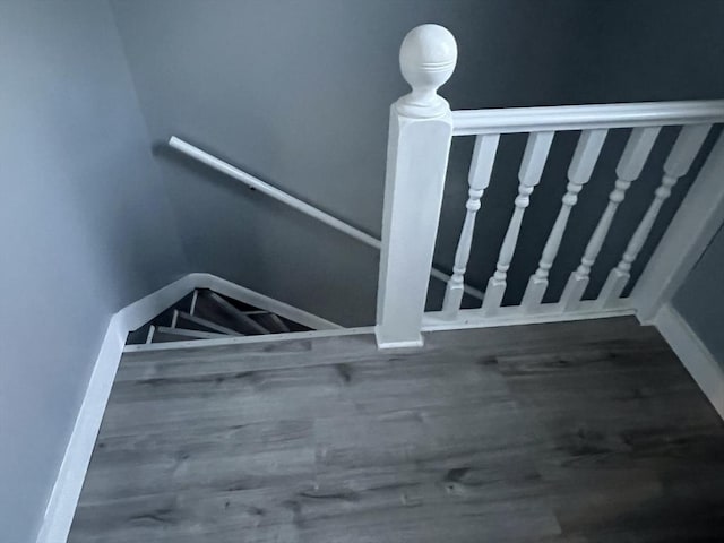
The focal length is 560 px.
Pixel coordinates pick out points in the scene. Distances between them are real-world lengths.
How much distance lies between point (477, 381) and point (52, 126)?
1372mm

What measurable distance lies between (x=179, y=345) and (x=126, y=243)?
0.46m

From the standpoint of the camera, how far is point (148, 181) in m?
2.16

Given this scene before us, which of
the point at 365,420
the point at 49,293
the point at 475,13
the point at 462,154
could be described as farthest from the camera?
the point at 462,154

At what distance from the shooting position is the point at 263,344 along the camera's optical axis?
1798mm

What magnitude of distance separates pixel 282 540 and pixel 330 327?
1749 mm

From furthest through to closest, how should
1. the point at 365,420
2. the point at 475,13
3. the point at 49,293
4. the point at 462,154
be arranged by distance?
the point at 462,154, the point at 475,13, the point at 365,420, the point at 49,293

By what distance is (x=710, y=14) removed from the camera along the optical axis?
1.54 metres

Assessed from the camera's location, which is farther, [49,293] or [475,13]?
[475,13]

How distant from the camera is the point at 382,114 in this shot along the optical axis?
2.27 metres

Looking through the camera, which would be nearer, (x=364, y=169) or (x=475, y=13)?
(x=475, y=13)

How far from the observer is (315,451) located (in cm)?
156

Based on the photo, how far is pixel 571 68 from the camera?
2.19 m

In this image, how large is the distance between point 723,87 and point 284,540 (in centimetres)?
168

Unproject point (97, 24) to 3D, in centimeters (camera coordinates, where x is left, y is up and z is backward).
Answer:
(81, 76, -173)

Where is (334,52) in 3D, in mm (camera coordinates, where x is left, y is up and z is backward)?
(101, 801, -2061)

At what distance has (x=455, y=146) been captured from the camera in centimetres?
238

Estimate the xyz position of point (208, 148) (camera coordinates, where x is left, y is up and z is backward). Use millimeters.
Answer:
(606, 485, -2225)

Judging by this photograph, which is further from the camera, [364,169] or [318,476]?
[364,169]

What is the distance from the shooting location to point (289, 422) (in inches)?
63.7

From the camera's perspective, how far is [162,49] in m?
1.94

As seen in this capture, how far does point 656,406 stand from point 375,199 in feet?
4.58

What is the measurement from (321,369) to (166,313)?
1001mm
